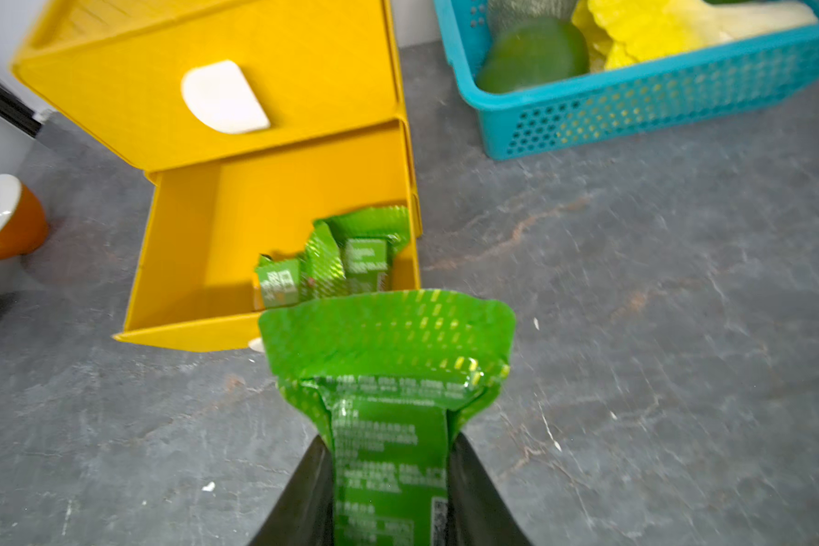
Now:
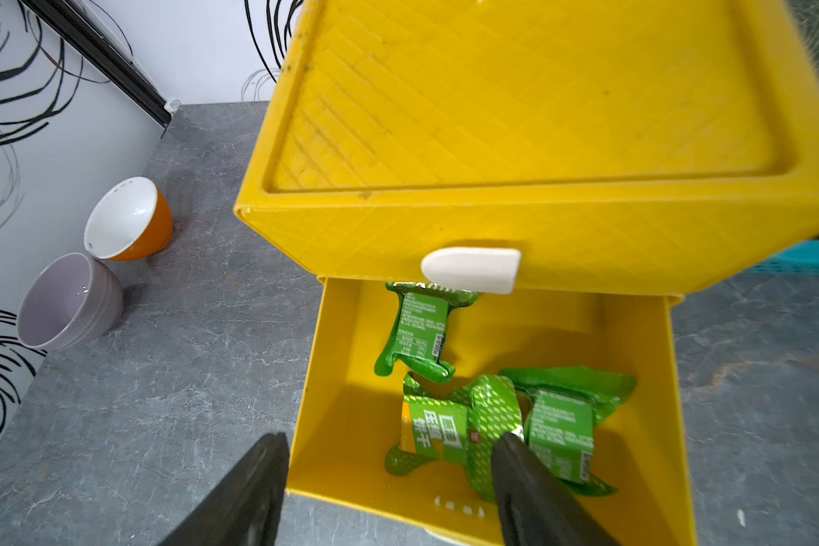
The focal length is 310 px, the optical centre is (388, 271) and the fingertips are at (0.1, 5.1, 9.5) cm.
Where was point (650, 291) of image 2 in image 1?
[380, 115]
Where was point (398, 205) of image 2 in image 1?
[127, 31]
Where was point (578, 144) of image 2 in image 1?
out of view
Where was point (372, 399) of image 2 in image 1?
[231, 291]
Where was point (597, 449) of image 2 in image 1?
[393, 271]
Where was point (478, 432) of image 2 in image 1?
[313, 278]
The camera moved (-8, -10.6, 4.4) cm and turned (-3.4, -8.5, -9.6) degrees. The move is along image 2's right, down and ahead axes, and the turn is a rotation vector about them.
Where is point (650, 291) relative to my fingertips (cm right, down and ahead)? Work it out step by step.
Match in image 1: (380, 115)
Lens distortion: small
With the camera's turn undone = (380, 115) rotated by (3.4, 8.5, 9.6) degrees = (456, 94)
Disparity in y = 94 - 291 = -197 px
Pixels from centre = 94 - 271 = -177 px
Depth = (focal length · move down - pixels from centre · move ahead) / disparity = (310 · (-10.6) - (-177) · 4.4) / (-197) = (-3286 - (-778.8)) / (-197) = -2507.2 / (-197) = 12.7 cm
Right of the camera = (x - centre x) · depth / focal length = (650 - 388) · 12.7 / 310 = 10.7 cm
Down from the camera = (y - centre y) · depth / focal length = (291 - 271) · 12.7 / 310 = 0.8 cm
From the fingertips = (right, down, depth) - fingertips = (10.7, 0.8, 12.7) - (0.1, 5.1, 9.5) = (10.6, -4.3, 3.2) cm
Is that point where the fingertips would close? no
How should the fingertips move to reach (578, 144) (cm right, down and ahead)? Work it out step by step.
Match in image 1: out of view, so can't triangulate
Depth by eye ≈ 9.6 cm
Right of the camera ≈ 5.9 cm
Down from the camera ≈ -3.7 cm
From the fingertips = (right, down, depth) - fingertips = (5.9, -3.7, 9.6) - (0.1, 5.1, 9.5) = (5.8, -8.8, 0.1) cm
Is that point where the fingertips would close? no
